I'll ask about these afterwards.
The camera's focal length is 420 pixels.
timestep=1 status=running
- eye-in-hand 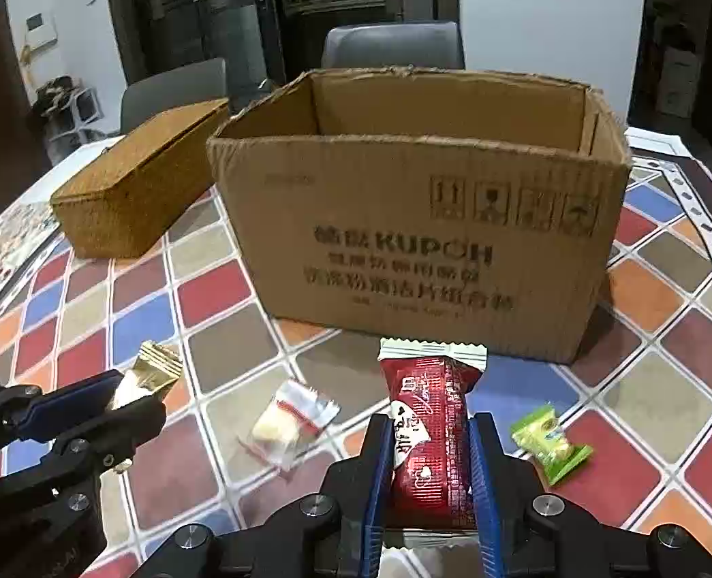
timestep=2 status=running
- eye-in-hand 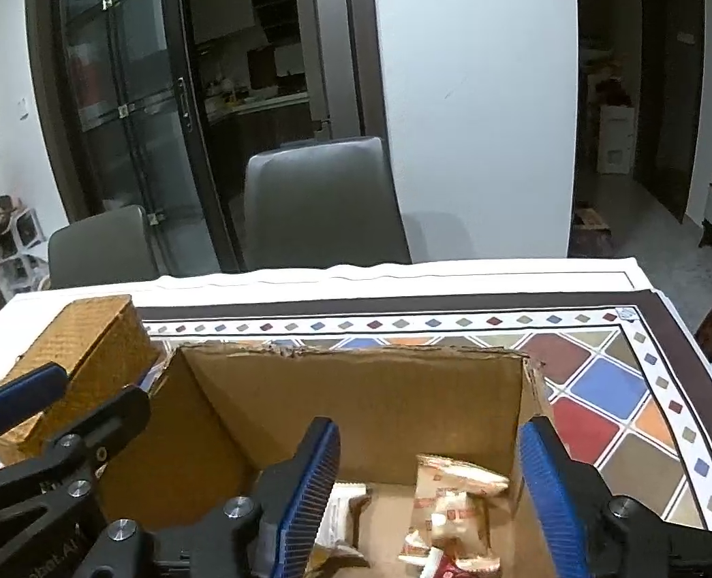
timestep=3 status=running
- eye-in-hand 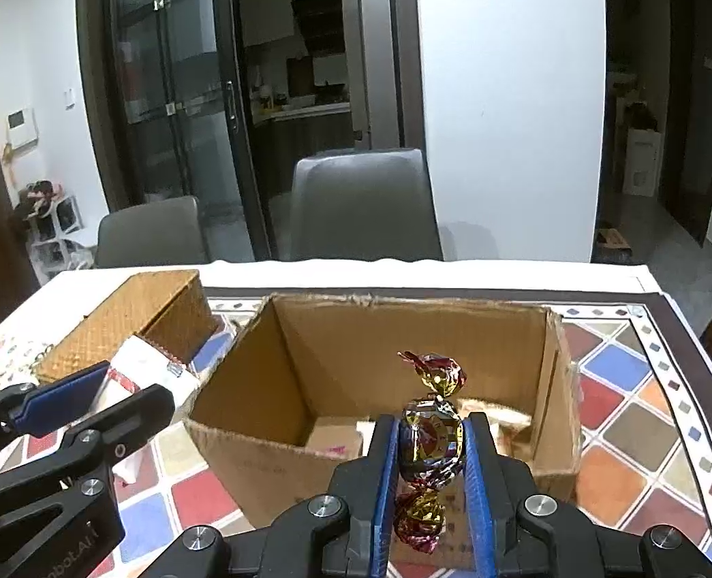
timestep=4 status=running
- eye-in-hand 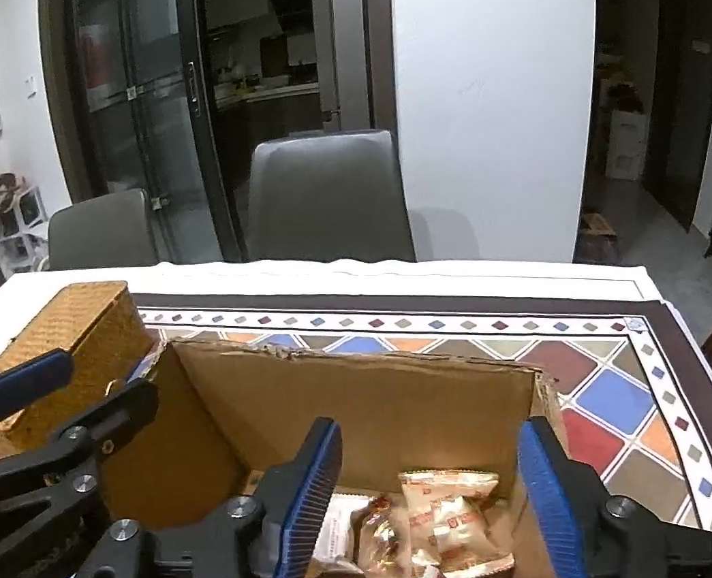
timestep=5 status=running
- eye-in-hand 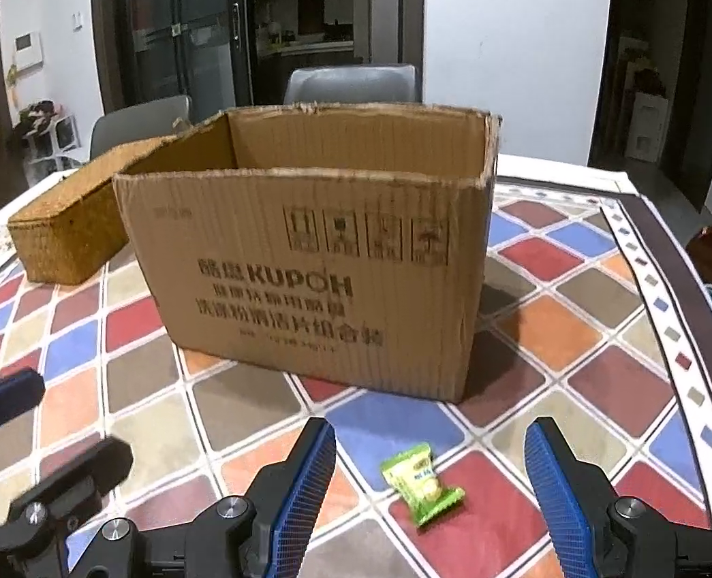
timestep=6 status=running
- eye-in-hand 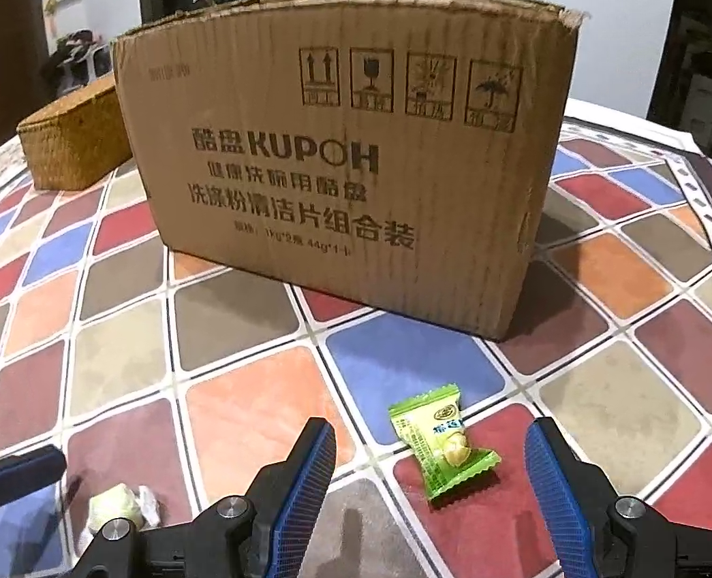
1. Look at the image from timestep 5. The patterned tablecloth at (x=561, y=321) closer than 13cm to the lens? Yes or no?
No
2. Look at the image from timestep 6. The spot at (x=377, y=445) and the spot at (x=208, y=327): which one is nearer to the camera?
The spot at (x=377, y=445)
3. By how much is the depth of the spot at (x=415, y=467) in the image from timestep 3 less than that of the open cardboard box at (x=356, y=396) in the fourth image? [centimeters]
13.2cm
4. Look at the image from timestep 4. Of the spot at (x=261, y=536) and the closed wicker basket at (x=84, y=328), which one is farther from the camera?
The closed wicker basket at (x=84, y=328)
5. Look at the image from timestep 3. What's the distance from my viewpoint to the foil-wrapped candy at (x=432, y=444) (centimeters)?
10.9cm
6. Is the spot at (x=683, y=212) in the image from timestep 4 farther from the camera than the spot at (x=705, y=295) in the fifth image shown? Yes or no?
Yes
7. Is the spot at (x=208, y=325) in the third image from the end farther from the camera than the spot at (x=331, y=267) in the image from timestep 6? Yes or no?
Yes
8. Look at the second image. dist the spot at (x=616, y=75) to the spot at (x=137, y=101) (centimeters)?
342.8cm
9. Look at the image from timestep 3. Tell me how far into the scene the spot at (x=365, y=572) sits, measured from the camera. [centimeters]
6.3cm
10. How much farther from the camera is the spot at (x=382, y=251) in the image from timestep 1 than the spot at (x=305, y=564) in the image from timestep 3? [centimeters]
17.6cm
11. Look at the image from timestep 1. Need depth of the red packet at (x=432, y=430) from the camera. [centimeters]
10.7cm
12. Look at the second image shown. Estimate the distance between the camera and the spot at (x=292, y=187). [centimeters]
101.7cm
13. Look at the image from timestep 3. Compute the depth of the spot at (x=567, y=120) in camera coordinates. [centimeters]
115.5cm
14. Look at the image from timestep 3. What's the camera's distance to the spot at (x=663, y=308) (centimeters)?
49.0cm
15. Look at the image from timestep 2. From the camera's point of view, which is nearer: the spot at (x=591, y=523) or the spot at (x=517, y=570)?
The spot at (x=591, y=523)
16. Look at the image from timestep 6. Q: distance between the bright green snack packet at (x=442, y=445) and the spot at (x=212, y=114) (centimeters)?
17.6cm
